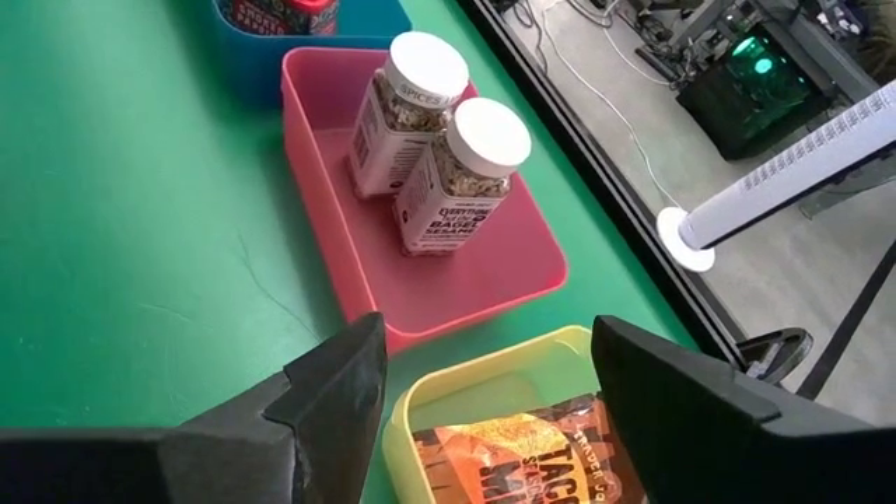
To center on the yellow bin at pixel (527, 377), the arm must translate right.
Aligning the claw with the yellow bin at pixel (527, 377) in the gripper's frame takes 1.5 in to the right and 4.8 in down.
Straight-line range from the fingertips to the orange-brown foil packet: 6.5 in.
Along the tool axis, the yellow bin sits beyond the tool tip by 5.9 in.
